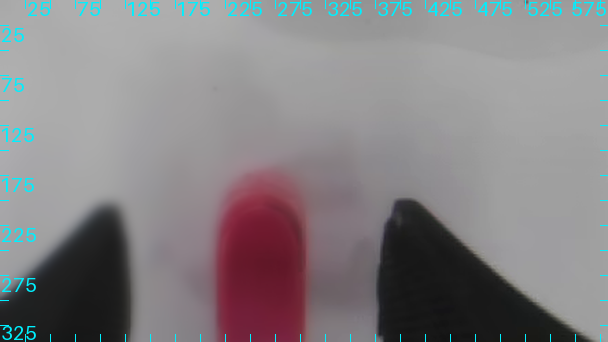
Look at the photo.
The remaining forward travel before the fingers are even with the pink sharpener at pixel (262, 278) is 1.1 cm.
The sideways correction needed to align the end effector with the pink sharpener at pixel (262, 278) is 0.3 cm to the right.
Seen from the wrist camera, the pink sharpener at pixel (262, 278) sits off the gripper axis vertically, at 2.2 cm down.
